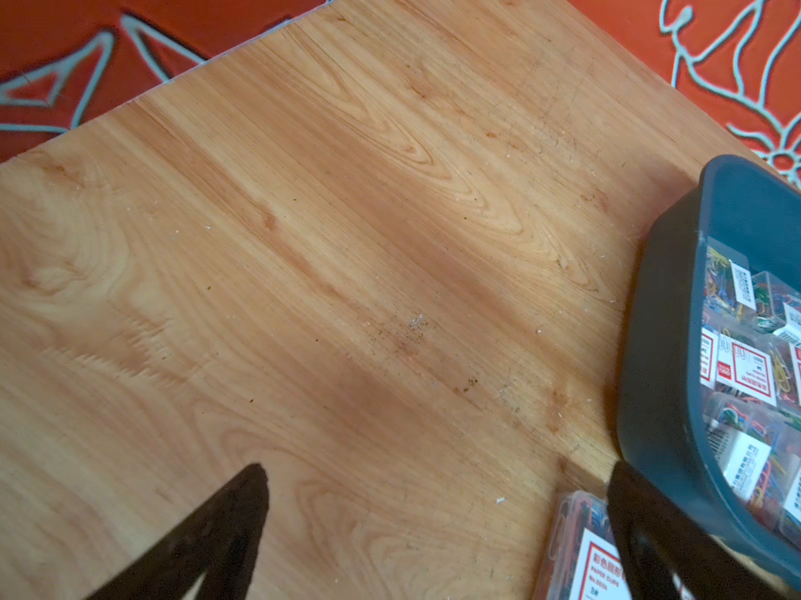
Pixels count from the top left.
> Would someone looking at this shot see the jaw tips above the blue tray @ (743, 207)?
no
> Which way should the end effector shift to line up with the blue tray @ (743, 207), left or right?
right
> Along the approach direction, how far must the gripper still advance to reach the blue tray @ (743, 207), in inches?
about 8.1 in
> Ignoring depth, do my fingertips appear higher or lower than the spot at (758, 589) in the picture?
higher
